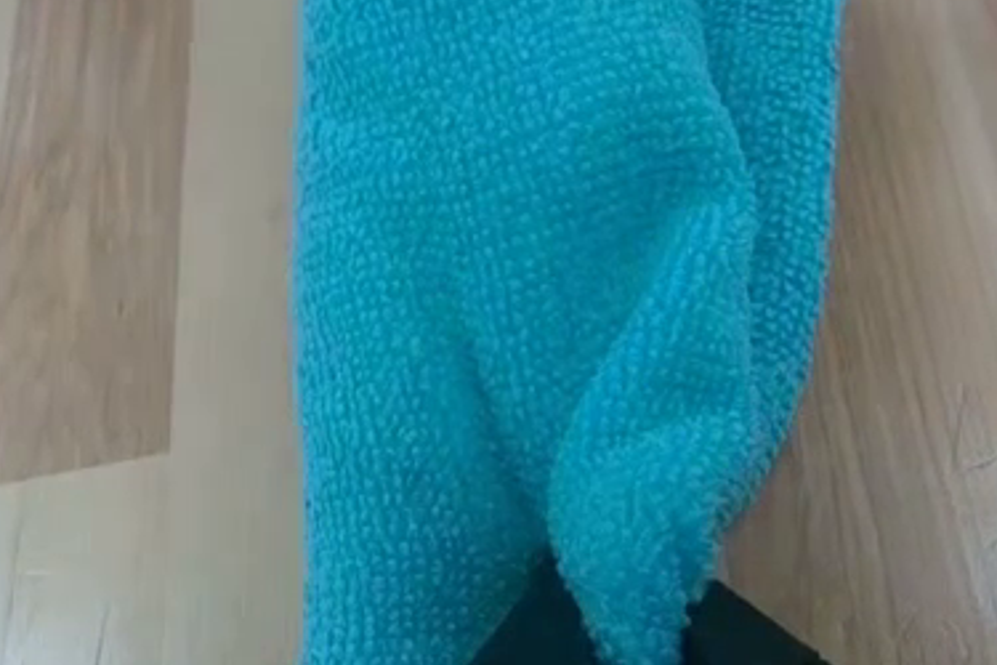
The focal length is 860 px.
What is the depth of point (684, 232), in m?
0.104
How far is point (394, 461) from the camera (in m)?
0.103
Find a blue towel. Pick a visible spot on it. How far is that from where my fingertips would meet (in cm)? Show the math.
Where the fingertips would meet: pixel (602, 587), depth ~ 10.9 cm
Blue towel: pixel (530, 307), depth ~ 10.5 cm
Forward = object depth - fingertip depth = 10.5 - 10.9 = -0.4 cm
Right of the fingertips ~ -0.9 cm
Down from the fingertips ~ -3.5 cm
Total distance = sqrt(forward**2 + right**2 + down**2) = sqrt((-0.4)**2 + (-0.9)**2 + (-3.5)**2) = 3.6 cm
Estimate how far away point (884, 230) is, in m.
0.132
